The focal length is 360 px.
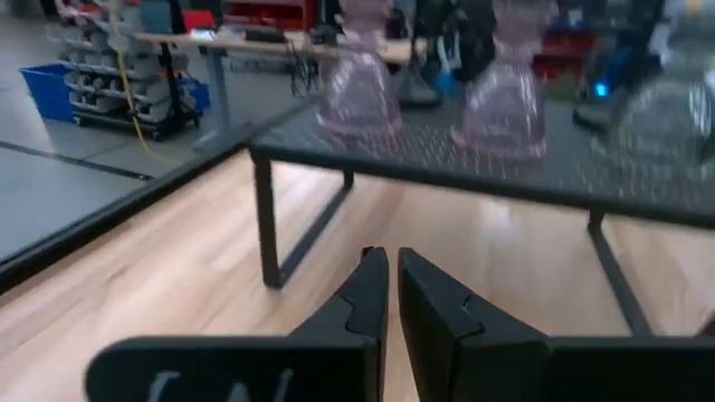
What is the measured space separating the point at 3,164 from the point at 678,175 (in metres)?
3.304

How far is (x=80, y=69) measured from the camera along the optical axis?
2694 millimetres

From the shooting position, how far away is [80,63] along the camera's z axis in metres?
2.666

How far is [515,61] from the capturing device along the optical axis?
238 mm

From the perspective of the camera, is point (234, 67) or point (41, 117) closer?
point (41, 117)

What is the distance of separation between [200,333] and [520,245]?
321 mm

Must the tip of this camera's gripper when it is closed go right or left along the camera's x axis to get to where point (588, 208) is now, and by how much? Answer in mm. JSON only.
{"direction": "right", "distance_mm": 120}

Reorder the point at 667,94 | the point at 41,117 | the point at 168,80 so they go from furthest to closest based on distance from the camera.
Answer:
the point at 41,117 → the point at 168,80 → the point at 667,94

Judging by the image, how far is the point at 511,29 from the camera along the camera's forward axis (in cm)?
22.9

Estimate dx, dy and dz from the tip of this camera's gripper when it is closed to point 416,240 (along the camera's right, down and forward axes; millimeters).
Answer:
(50, 20, 283)

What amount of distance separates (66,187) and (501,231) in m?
2.591

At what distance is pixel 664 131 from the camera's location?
0.737 ft

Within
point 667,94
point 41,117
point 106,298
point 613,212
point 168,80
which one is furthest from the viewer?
point 41,117

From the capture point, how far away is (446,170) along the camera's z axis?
0.223 metres

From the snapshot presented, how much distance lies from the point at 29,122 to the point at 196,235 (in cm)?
373.2

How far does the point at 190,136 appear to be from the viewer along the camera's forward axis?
292.8cm

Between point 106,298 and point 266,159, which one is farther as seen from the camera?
point 106,298

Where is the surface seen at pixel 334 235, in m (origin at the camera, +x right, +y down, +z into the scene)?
(-0.028, 0.033, 0.396)

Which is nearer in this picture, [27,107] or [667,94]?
[667,94]

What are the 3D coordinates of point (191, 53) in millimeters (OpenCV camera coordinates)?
(-1466, -1318, 3117)

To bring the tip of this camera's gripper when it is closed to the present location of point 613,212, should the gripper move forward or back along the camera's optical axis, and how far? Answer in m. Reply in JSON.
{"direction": "forward", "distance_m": 0.092}

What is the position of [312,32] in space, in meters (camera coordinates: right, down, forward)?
(-0.300, -1.069, 2.240)

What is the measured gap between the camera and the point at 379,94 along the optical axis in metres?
0.272

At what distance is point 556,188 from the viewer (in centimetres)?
21.0

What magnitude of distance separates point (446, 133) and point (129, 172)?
261.6cm

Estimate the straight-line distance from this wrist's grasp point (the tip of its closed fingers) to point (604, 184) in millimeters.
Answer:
174

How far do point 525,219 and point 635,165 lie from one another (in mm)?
202
